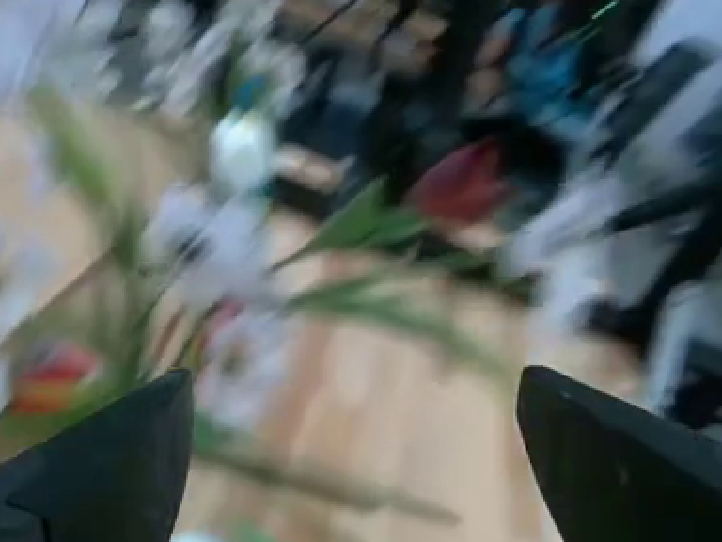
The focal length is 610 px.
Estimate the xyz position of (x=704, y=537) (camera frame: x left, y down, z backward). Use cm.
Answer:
(-3.7, 2.9, -6.7)

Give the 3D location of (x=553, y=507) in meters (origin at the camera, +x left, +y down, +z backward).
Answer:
(-0.030, 0.037, -0.098)

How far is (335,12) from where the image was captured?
2.040 m

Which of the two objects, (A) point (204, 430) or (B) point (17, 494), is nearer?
(B) point (17, 494)

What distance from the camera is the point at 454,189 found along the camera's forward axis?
0.295 metres

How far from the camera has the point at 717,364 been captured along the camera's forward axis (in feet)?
2.711

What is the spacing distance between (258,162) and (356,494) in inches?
10.48

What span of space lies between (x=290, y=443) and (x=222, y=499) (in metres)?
0.080

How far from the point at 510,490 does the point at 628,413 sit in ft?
1.586

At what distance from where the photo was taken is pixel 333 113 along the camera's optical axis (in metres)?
3.078

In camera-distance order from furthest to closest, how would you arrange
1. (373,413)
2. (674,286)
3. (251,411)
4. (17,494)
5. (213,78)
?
(674,286)
(373,413)
(251,411)
(213,78)
(17,494)

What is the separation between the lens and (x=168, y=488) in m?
0.088

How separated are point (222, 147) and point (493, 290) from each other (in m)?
0.551

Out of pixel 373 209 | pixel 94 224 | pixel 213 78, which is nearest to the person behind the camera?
pixel 373 209

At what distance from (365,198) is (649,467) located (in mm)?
252

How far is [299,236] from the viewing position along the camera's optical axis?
760mm

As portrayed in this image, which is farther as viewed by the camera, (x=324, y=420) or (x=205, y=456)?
(x=324, y=420)

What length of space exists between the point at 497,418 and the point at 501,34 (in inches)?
15.65

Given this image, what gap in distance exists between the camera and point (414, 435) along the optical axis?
543mm

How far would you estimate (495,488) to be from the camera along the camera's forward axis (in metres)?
0.527

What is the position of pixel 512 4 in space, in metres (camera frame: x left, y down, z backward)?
(-0.155, -0.276, -0.655)

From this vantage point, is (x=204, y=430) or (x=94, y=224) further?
(x=204, y=430)

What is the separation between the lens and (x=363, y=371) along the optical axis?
590 millimetres
